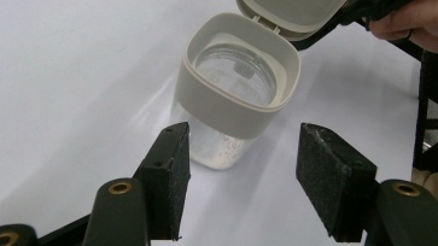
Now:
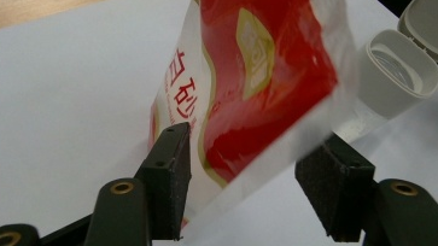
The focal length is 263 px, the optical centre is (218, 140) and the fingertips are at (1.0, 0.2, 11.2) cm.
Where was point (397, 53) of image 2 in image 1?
[247, 39]
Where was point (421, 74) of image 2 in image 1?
[282, 61]
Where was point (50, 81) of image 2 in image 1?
out of view
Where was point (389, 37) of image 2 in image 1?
[230, 24]
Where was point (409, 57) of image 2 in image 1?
[262, 42]
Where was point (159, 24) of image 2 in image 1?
out of view
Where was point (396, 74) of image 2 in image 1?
[253, 70]
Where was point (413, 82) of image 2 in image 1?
[274, 74]
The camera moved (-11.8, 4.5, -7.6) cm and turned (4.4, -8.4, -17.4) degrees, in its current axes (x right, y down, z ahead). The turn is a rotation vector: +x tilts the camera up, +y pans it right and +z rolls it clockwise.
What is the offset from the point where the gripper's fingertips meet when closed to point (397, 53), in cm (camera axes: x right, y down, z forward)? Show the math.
Match in image 1: (247, 39)
Lens distortion: small
Corrected for the turn = (247, 39) rotated by (-4.4, 8.4, 17.4) degrees = (312, 77)
Disparity in x = 312 - 397 = -85 px
Pixels from centre = 312 - 218 = 94 px
Depth = (focal length * move right - pixels from centre * move ahead) / disparity = (263 * (-11.8) - 94 * (-7.6)) / (-85) = (-3103.4 - (-714.4)) / (-85) = -2389 / (-85) = 28.1 cm
Right of the camera ≈ 19.4 cm
Down from the camera ≈ -9.4 cm
Offset = (right, down, depth) - fingertips = (19.4, -9.4, 28.1) - (1.0, 0.2, 11.2) = (18.4, -9.6, 16.9) cm
Is that point where the fingertips would close? no
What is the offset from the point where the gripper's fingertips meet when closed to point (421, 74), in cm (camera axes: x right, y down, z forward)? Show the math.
Match in image 1: (282, 61)
Lens distortion: small
Corrected for the turn = (282, 61) rotated by (-4.4, 8.4, 17.4) degrees = (341, 108)
Disparity in x = 341 - 421 = -80 px
Pixels from centre = 341 - 218 = 123 px
Depth = (focal length * move right - pixels from centre * move ahead) / disparity = (263 * (-11.8) - 123 * (-7.6)) / (-80) = (-3103.4 - (-934.8)) / (-80) = -2168.6 / (-80) = 27.1 cm
Right of the camera ≈ 21.2 cm
Down from the camera ≈ -6.9 cm
Offset = (right, down, depth) - fingertips = (21.2, -6.9, 27.1) - (1.0, 0.2, 11.2) = (20.2, -7.1, 15.9) cm
Is that point where the fingertips would close? no
